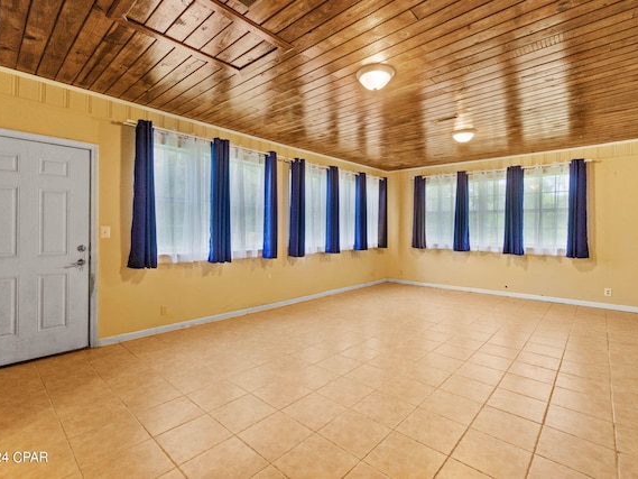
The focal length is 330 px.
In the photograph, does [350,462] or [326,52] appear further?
[326,52]

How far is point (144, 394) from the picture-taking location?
105 inches

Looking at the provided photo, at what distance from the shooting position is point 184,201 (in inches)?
168

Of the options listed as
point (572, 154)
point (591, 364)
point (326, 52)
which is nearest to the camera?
point (326, 52)

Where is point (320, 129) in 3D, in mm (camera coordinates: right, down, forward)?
(20, -1566, 4735)

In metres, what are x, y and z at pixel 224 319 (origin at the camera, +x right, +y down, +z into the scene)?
(-1.34, 1.13, 4.76)

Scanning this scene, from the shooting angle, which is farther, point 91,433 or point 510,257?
point 510,257

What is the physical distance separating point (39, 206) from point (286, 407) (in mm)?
3082

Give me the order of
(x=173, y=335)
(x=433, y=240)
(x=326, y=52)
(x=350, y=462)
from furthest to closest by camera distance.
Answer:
(x=433, y=240) > (x=173, y=335) > (x=326, y=52) > (x=350, y=462)

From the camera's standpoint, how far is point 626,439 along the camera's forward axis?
207cm

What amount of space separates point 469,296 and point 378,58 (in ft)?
16.4

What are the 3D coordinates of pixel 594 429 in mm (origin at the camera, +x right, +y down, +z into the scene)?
(1837, 1261, 2167)

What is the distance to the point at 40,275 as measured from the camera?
132 inches

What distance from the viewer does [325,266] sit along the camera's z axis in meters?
6.43

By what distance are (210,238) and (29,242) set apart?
1.82m

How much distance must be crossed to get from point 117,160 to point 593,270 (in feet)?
23.6

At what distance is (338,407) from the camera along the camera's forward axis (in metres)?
2.44

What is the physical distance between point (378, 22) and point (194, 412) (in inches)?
119

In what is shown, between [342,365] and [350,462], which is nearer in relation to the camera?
[350,462]

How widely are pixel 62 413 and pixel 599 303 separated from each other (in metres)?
7.11

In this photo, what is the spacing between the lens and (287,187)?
563cm

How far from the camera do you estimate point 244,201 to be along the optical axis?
4932mm

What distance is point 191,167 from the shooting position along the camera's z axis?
14.2 feet
